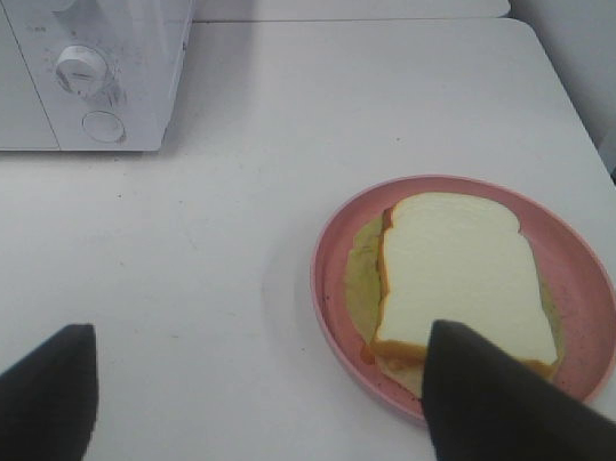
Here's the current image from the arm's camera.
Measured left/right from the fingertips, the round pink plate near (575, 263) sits 23.4 cm to the right.
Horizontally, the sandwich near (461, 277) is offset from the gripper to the right.
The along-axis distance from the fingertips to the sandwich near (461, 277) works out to 23.0 cm.
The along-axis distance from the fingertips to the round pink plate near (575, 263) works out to 27.1 cm.
